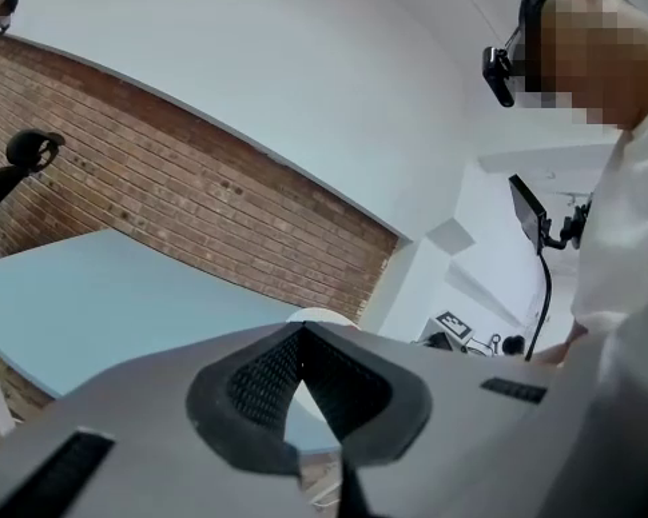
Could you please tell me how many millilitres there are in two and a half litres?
2,500 millilitres
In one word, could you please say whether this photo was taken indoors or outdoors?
Indoors
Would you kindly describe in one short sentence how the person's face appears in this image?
The face is pixelated, so its features cannot be made out.
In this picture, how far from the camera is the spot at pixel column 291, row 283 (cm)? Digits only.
111.9
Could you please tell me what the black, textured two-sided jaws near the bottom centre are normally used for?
Gripping and holding objects
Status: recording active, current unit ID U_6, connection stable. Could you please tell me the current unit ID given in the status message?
U_6
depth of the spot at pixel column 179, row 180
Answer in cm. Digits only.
74.6
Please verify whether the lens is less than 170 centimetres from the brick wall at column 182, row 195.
yes
